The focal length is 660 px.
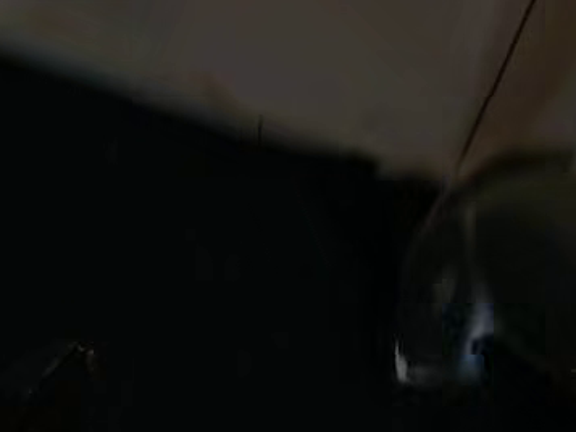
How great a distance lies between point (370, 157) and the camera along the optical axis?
588mm

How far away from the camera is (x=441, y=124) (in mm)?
587

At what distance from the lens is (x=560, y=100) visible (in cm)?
56.9

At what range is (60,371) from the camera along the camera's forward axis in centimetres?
8.8

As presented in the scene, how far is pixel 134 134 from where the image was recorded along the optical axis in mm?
593

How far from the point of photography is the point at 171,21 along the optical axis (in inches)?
22.52

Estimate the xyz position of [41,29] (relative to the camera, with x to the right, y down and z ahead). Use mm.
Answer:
(-216, -162, 577)

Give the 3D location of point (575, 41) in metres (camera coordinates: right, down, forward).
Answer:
(0.231, -0.140, 0.564)

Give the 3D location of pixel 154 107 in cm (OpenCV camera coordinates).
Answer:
(-11.8, -9.4, 58.1)

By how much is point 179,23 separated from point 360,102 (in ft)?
0.55

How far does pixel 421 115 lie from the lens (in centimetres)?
58.6

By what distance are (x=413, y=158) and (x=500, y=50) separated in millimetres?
110

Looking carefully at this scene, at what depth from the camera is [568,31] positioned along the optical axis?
564 millimetres

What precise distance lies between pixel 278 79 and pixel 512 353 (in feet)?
1.64

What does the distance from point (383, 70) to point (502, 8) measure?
104 mm

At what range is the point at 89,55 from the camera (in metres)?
0.58
